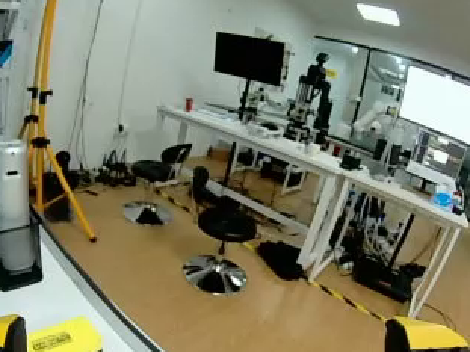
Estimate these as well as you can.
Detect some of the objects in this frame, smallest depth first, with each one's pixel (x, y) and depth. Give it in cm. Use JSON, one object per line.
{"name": "white table", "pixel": [451, 224], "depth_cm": 124.6}
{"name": "white table", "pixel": [324, 165], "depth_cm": 173.5}
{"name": "black stool", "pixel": [145, 212], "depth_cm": 232.8}
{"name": "black monitor", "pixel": [259, 59], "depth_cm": 234.2}

